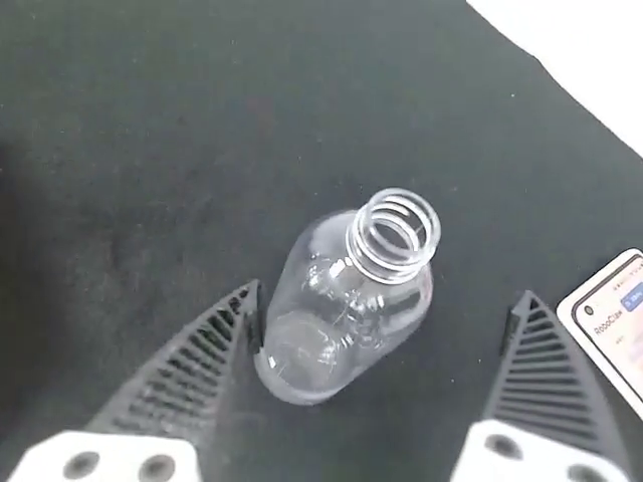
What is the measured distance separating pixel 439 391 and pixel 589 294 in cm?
9.9

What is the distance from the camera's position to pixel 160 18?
268mm

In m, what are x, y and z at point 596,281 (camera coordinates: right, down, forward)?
(0.145, 0.024, 0.237)

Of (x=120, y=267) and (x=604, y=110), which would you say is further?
(x=604, y=110)

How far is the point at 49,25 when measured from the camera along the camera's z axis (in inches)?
9.83

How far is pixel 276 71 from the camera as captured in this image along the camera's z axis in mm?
266

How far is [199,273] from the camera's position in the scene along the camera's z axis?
0.201m

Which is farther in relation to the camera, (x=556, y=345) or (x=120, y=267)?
(x=120, y=267)

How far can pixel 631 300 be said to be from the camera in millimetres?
235

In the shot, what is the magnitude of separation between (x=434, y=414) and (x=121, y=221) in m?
0.160

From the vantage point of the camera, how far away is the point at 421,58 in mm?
295

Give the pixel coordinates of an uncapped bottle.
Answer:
(342,310)

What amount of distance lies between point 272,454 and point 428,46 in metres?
0.260

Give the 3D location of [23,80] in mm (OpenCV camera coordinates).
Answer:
(-148, -78, 231)

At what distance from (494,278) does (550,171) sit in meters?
0.088

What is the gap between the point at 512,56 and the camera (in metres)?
0.314

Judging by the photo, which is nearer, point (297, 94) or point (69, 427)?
point (69, 427)

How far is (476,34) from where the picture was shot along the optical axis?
318 millimetres
